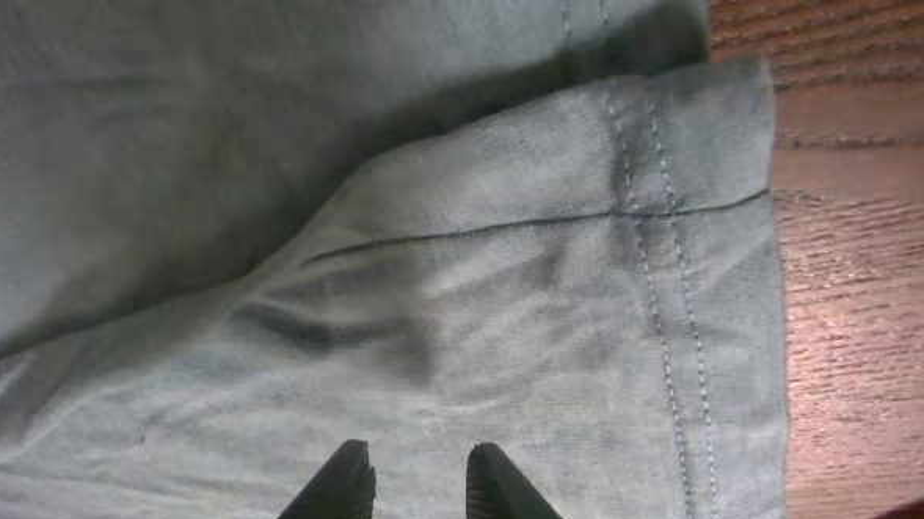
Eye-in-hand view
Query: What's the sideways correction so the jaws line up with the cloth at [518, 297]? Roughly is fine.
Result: Right by 2 centimeters.
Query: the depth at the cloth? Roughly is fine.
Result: ~10 centimeters.
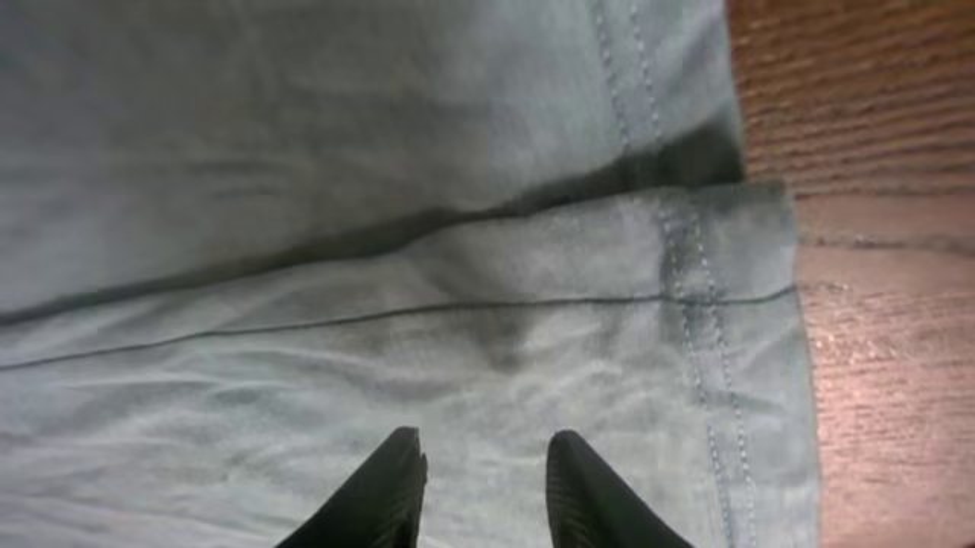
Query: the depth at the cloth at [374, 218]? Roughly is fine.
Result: ~11 centimeters.
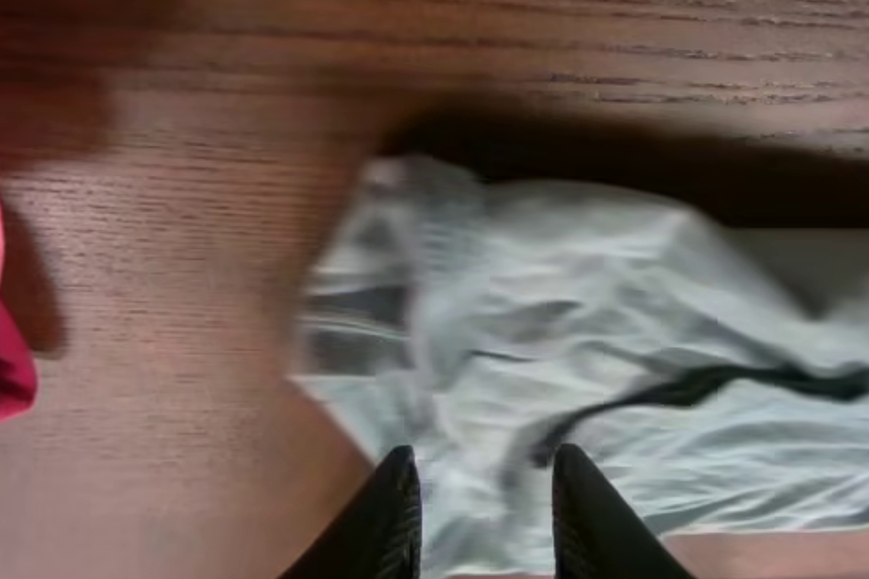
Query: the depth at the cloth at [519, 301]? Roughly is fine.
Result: ~13 centimeters.
